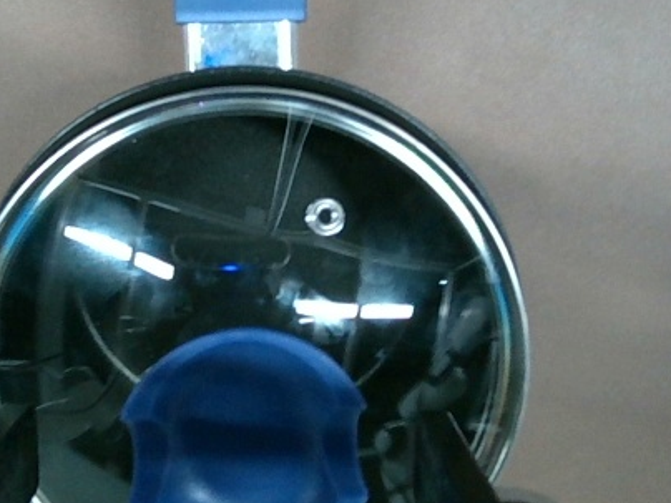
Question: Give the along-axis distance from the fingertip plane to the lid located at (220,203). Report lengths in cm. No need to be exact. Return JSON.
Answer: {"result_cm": 2}

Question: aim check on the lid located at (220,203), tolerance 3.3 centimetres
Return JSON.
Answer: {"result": false}

